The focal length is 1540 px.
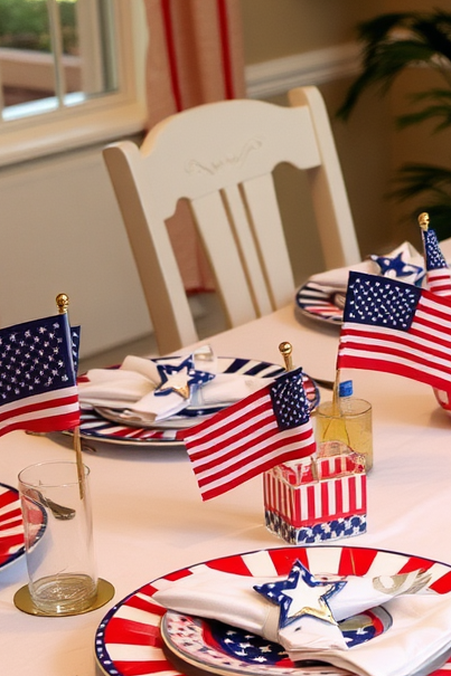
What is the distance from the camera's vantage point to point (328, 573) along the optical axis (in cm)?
137

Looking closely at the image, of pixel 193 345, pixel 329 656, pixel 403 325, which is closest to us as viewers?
pixel 329 656

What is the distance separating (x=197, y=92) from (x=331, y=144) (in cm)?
156

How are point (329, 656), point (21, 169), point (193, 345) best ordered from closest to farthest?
1. point (329, 656)
2. point (193, 345)
3. point (21, 169)

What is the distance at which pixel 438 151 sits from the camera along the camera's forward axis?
483 cm

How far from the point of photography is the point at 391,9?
15.8 ft

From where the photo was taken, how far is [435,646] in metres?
1.21

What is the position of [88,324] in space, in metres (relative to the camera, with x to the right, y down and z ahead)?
(-0.35, -0.04, 4.07)

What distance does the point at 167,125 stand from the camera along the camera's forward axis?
2.42m

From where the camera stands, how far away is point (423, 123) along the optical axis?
15.8 ft

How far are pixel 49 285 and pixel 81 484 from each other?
266cm

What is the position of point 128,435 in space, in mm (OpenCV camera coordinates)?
(-111, 111, 1792)

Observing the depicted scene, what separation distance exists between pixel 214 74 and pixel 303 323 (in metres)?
2.00

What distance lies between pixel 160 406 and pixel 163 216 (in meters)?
0.60

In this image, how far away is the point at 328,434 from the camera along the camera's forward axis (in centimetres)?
165

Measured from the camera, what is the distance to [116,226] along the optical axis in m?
4.10

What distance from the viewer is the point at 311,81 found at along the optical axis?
4619 mm

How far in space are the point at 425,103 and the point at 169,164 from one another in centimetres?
250

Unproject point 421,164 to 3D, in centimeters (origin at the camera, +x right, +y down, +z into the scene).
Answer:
(61, -54, 475)

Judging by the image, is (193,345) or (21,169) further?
(21,169)

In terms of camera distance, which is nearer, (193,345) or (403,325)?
(403,325)

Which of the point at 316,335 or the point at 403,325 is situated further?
the point at 316,335

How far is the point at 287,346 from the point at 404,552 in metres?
0.23
